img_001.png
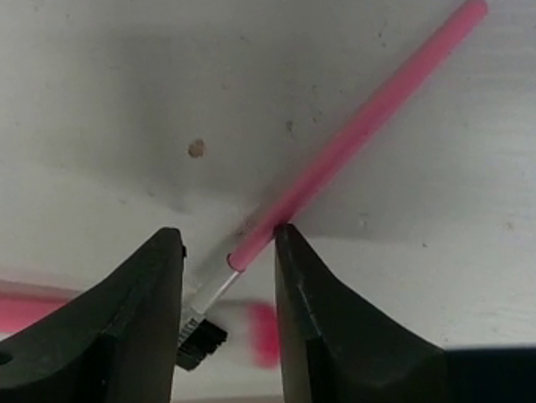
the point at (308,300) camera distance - 9.8 cm.
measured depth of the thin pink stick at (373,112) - 12.6 cm.
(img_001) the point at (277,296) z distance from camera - 15.6 cm.
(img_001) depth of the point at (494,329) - 15.5 cm.
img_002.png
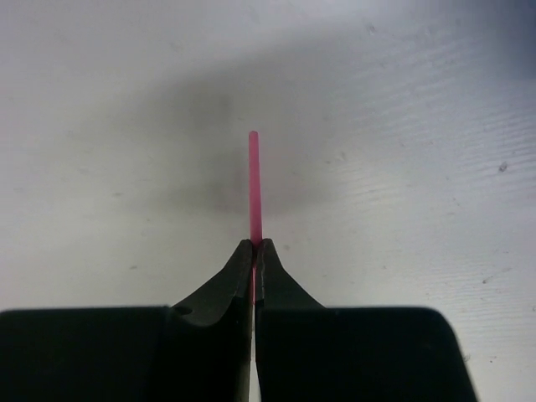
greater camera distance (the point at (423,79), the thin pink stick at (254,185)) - The thin pink stick at (254,185).
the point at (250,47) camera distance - 12.6 cm.
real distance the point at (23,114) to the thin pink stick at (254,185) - 11.1 cm.
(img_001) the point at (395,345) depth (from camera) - 7.9 cm.
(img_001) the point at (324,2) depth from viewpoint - 11.5 cm.
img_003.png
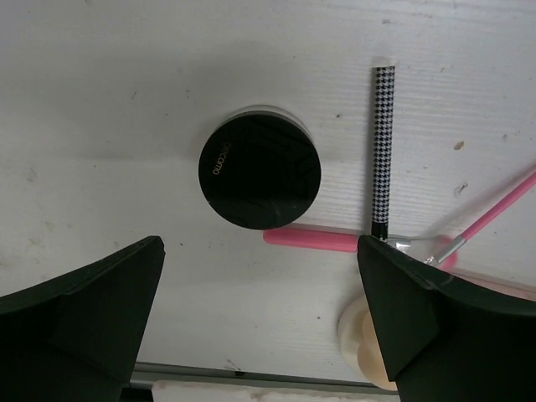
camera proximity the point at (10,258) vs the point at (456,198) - The point at (456,198).
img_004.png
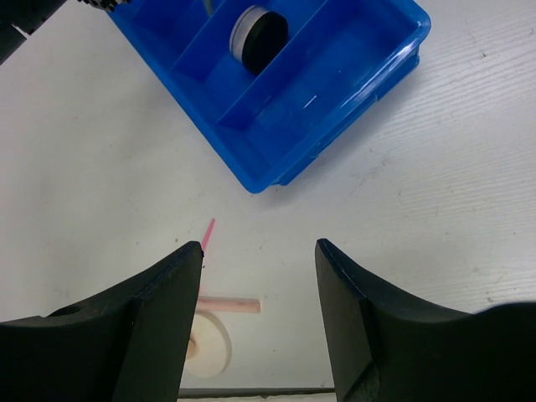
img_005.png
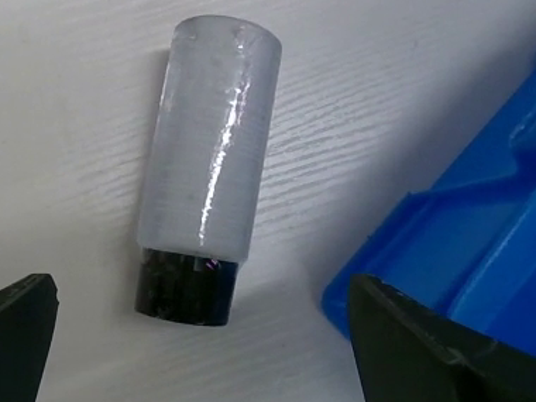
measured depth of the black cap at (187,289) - 15.5 cm.
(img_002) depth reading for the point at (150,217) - 17.0 cm.
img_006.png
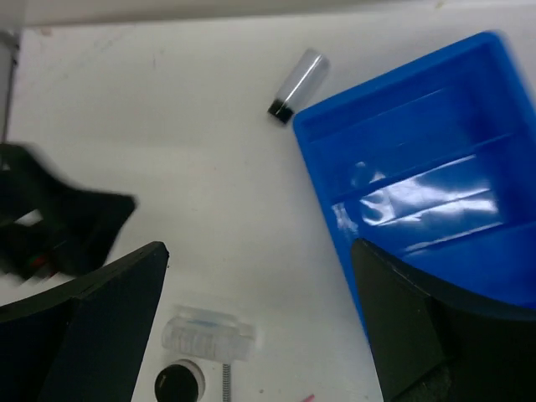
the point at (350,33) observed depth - 40.4 cm.
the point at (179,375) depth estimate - 42.7 cm.
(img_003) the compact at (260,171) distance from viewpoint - 16.4 cm.
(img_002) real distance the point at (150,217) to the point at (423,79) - 13.9 cm.
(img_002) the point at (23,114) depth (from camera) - 15.0 cm.
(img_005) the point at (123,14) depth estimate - 18.1 cm.
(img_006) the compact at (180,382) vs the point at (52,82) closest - The compact at (180,382).
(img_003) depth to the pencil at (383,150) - 17.7 cm.
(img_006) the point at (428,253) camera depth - 36.1 cm.
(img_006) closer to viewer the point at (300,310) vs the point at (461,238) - The point at (461,238).
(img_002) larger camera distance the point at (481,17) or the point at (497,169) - The point at (497,169).
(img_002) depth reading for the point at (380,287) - 17.6 cm.
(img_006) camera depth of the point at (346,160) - 39.4 cm.
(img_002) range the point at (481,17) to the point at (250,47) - 8.1 cm.
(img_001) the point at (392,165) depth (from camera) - 13.4 cm.
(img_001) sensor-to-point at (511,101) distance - 11.8 cm.
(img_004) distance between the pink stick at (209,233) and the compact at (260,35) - 23.7 cm.
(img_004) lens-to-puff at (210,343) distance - 42.5 cm.
